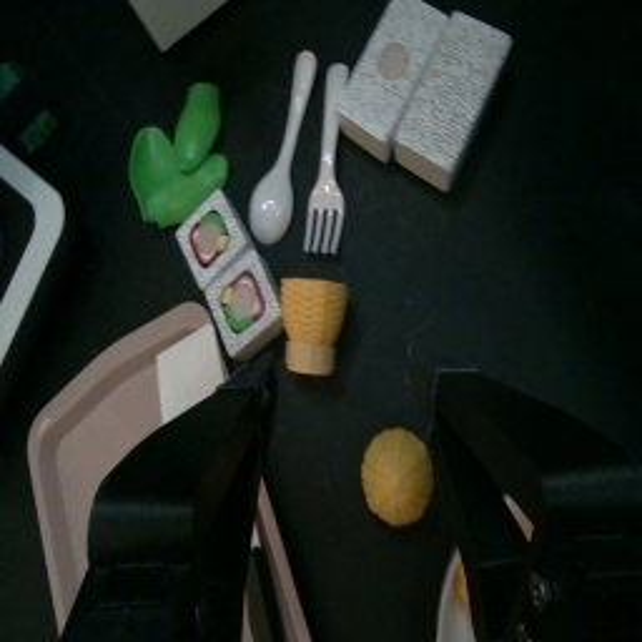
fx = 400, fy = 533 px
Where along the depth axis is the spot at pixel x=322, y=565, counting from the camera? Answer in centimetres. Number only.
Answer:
22.1
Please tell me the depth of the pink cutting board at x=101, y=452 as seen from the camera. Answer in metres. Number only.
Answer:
0.265
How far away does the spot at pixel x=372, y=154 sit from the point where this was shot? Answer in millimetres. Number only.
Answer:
250
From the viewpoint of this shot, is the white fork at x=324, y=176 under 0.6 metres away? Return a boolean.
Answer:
true
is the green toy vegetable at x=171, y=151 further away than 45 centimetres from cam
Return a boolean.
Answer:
false
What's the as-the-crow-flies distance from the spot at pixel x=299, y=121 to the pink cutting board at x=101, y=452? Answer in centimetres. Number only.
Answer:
21.5
